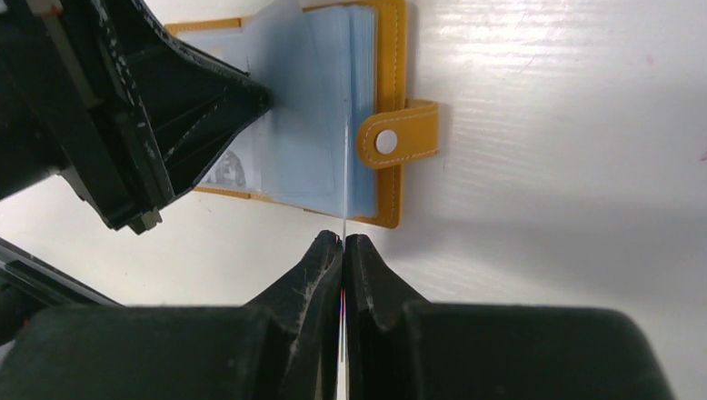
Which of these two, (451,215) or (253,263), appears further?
(253,263)

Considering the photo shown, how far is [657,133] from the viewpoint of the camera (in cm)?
14.0

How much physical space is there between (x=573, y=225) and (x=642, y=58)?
66 mm

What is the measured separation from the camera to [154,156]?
0.454 ft

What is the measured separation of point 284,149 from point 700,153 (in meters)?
0.173

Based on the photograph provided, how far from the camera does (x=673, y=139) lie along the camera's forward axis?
0.138 metres

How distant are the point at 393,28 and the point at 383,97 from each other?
0.030 metres

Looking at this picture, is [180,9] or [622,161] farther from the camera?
[180,9]

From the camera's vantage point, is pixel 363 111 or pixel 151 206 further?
pixel 363 111

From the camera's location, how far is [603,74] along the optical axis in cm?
14.3

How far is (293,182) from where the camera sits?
20.8 cm

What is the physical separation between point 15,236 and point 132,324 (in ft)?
1.782

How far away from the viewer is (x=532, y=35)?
5.91 inches

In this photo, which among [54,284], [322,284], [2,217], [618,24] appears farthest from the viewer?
[2,217]

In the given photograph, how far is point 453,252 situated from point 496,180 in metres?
0.041

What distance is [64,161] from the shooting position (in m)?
0.121

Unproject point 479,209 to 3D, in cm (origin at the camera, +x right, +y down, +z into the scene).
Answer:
(5.7, 0.4, 17.7)

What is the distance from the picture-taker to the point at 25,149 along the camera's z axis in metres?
0.112

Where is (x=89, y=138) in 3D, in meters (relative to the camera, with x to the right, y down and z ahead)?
(-0.078, -0.018, 0.114)

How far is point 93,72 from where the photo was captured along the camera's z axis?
0.112 meters

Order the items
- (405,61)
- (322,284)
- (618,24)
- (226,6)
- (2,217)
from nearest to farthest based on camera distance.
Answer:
1. (322,284)
2. (618,24)
3. (405,61)
4. (226,6)
5. (2,217)

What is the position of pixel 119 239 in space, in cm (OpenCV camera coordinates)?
(-19.9, 3.4, 33.1)

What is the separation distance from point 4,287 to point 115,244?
8.76 inches
